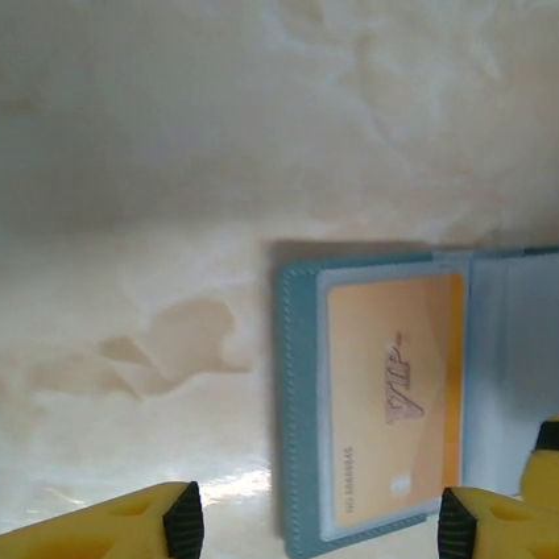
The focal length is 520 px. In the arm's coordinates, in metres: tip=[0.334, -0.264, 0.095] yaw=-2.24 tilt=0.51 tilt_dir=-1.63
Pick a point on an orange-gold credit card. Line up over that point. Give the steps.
Orange-gold credit card: at (394, 330)
Going straight down, the gripper lands at: (217, 388)
Gap right in the image ~ 0.059 m
Gap up in the image ~ 0.016 m
Image right, in the arm's axes = (cos(yaw), sin(yaw)) = (cos(-2.24), sin(-2.24)) = (-0.620, -0.784)
Image up, in the arm's axes = (-sin(yaw), cos(yaw)) = (0.784, -0.620)
Move = gap right * image right + gap up * image up = 0.059 * (-0.620, -0.784) + 0.016 * (0.784, -0.620) = (-0.024, -0.056) m
Target = tip + move = (0.334, -0.264) + (-0.024, -0.056) = (0.310, -0.320) m
Distance to move = sqrt((-0.024)**2 + (-0.056)**2) = 0.061 m
Lined up before moving (within 0.02 m)? 0.061 >= 0.02, so no
